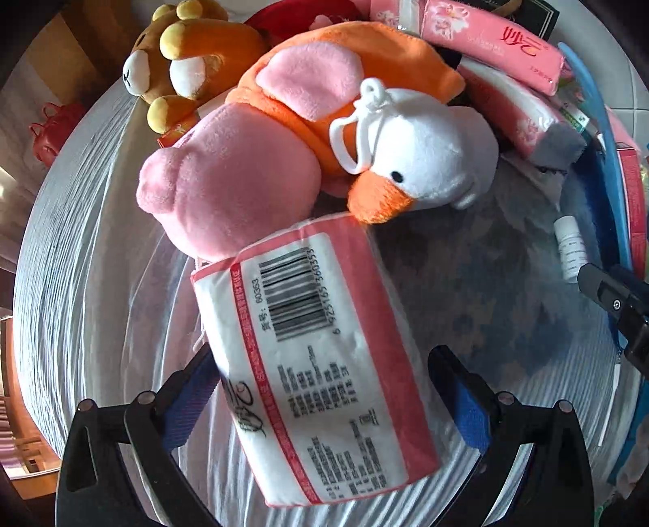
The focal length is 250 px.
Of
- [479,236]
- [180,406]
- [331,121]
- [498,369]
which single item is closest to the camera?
[180,406]

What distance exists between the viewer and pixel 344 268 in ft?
0.274

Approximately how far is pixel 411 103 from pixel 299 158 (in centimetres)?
5.0

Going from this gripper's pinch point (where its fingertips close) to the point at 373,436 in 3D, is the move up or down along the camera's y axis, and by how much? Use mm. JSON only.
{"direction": "down", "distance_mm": 18}

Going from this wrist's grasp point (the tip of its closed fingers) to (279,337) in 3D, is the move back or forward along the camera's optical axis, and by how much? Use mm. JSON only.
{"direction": "back", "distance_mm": 52}

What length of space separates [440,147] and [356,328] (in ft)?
0.231

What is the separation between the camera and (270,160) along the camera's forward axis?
8.9 centimetres

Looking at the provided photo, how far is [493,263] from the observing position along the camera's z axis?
0.447 ft

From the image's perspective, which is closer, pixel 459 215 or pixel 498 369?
pixel 498 369

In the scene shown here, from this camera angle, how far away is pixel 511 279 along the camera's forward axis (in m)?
0.133

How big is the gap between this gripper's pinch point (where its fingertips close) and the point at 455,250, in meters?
0.096

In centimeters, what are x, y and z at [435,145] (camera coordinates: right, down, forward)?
(4.0, -4.6, 7.4)

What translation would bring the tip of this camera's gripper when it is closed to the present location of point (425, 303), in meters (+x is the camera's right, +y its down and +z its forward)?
(0.057, -0.018, 0.001)

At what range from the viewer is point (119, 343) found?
0.129 metres

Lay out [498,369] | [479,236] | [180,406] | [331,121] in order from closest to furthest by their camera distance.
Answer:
[180,406], [331,121], [498,369], [479,236]

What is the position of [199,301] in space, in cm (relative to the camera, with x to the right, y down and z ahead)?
(-4.8, 1.0, 8.7)

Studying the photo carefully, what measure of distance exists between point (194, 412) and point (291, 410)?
4.0 cm

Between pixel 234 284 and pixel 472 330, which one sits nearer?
pixel 234 284

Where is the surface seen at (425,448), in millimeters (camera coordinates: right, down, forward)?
(35, 61, 66)

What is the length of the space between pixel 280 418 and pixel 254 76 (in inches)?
5.71

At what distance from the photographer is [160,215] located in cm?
9.1

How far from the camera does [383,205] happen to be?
0.084m

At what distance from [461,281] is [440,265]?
0.017 metres

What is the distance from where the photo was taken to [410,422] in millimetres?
69

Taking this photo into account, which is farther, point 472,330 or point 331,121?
point 472,330

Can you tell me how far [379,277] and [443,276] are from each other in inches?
2.90

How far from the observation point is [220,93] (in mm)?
135
